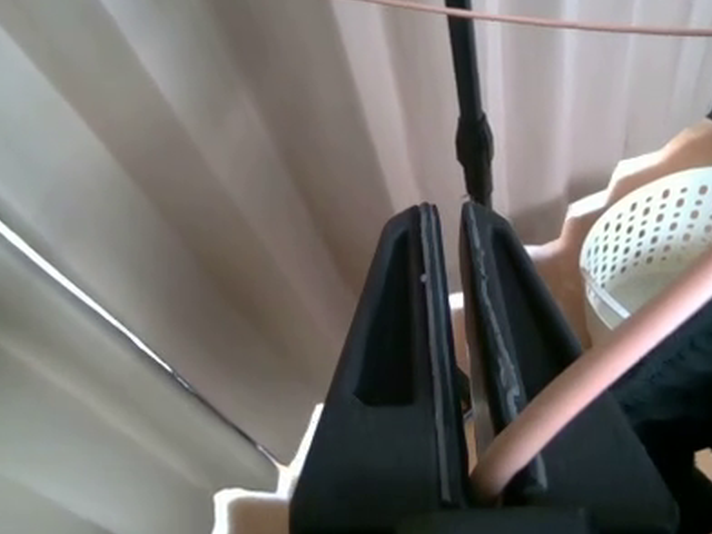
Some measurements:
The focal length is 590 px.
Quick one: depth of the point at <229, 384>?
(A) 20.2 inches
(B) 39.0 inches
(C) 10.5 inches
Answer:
(B) 39.0 inches
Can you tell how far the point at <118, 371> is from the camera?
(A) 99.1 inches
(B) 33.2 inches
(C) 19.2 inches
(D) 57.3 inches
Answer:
(B) 33.2 inches
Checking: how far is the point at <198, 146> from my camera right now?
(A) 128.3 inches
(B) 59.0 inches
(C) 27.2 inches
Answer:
(C) 27.2 inches
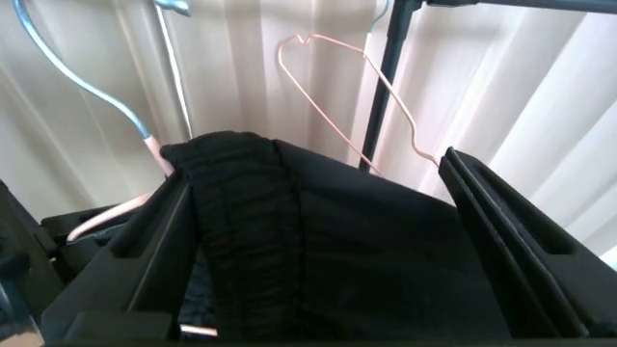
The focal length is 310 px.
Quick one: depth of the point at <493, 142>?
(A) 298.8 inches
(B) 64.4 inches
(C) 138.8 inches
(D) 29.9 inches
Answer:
(D) 29.9 inches
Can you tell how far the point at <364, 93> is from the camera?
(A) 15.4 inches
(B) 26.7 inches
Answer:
(B) 26.7 inches
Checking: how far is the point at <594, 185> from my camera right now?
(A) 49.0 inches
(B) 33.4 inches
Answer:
(B) 33.4 inches
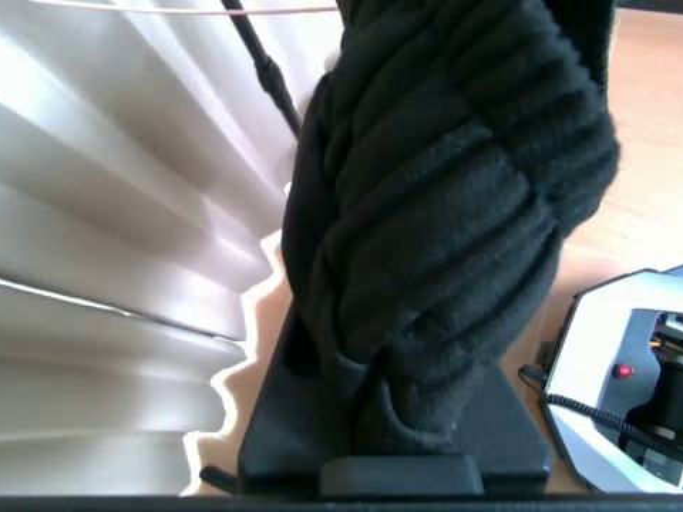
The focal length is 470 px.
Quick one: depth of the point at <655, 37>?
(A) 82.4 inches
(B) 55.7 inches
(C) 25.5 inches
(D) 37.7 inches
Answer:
(B) 55.7 inches
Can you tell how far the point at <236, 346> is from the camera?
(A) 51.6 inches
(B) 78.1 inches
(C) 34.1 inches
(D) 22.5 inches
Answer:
(A) 51.6 inches
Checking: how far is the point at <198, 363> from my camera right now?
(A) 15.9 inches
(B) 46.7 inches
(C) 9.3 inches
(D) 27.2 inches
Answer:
(B) 46.7 inches
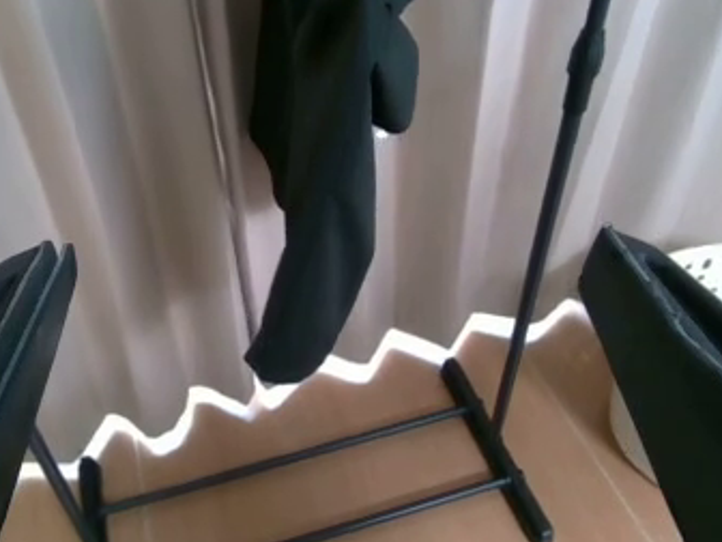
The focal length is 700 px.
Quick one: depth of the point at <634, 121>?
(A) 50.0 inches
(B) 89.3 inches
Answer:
(A) 50.0 inches
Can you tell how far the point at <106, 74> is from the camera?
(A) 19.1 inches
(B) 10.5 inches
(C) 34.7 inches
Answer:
(C) 34.7 inches
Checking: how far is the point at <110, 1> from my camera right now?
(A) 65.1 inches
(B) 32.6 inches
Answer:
(B) 32.6 inches
